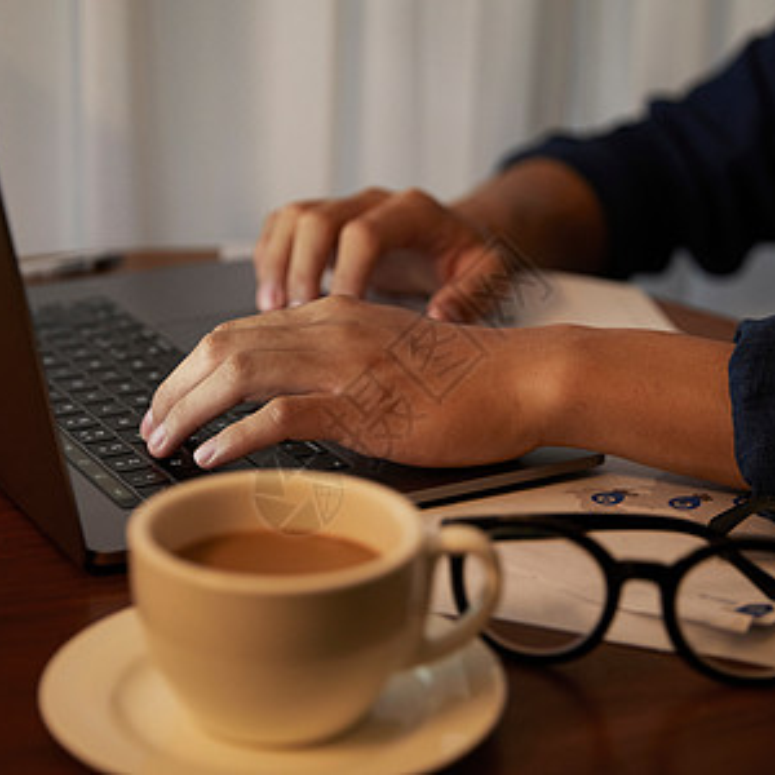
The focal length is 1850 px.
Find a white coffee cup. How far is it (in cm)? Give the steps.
Position in the image: (298, 616)
Endpoints: (138, 610), (497, 590)
Size in pixels = √((497 − 138)² + (610 − 590)²) = 360 px
Physical size ≈ 10.7 cm
Depth = focal length × physical size / size in pixels = 1850 × 10.7 / 360 = 55.0 cm
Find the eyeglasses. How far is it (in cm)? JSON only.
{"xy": [698, 590], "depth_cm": 68.2}
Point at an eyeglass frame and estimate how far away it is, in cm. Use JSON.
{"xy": [670, 574], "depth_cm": 62.9}
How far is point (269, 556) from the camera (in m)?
0.575
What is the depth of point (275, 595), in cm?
53.4
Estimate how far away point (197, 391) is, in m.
0.770
